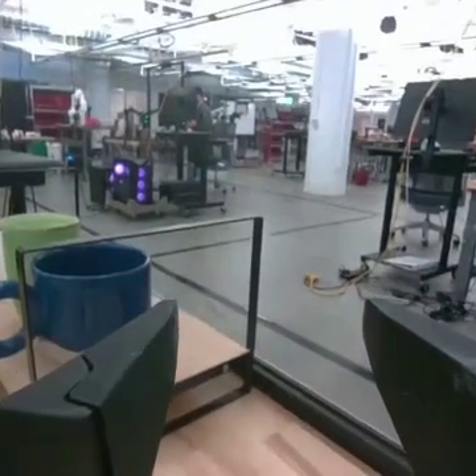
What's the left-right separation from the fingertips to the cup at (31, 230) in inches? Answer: About 8.1 in to the left.
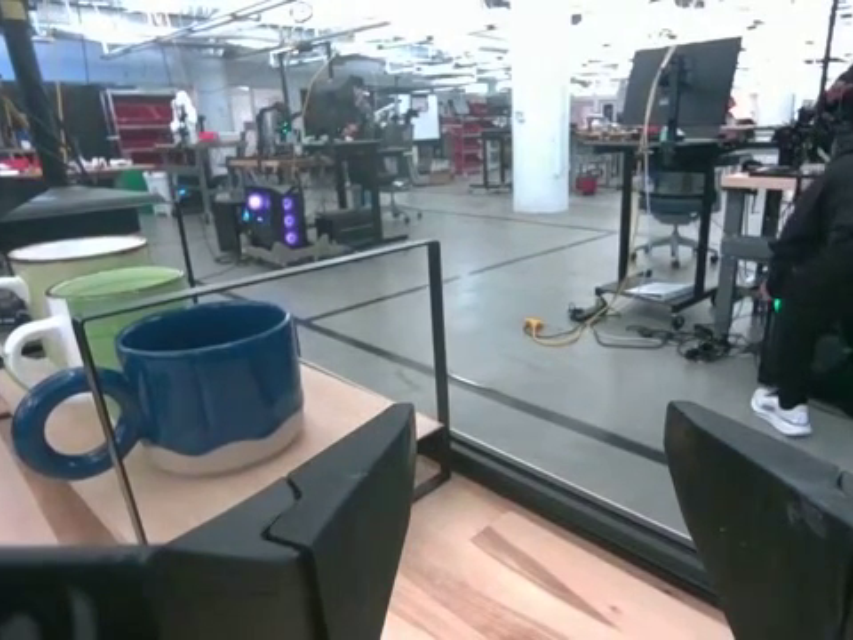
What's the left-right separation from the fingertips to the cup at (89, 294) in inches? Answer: About 11.0 in to the left.
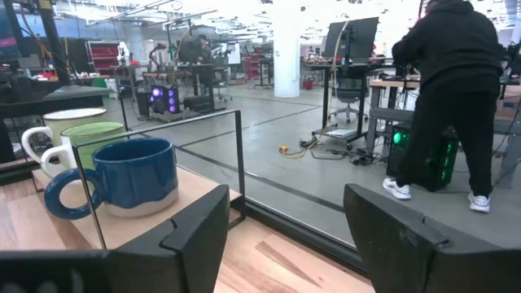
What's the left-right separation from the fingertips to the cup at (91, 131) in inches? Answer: About 10.9 in to the left.
